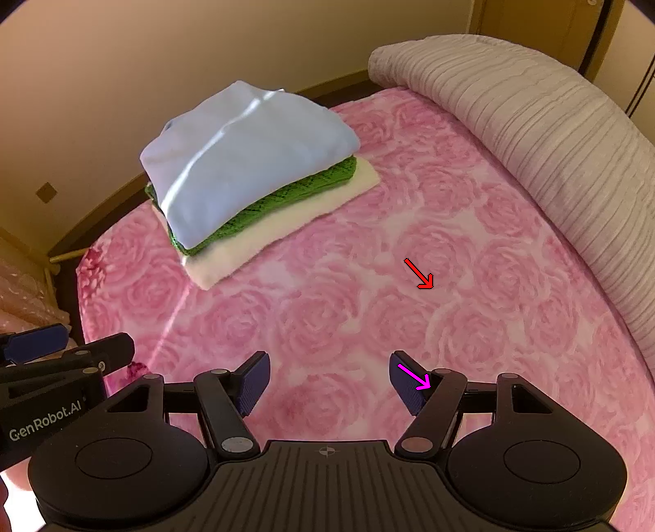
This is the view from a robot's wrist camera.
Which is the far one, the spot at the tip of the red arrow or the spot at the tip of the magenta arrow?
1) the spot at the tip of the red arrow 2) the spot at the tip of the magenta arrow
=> 1)
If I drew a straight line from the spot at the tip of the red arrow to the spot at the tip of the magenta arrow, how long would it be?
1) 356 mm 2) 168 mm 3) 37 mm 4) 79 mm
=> 1)
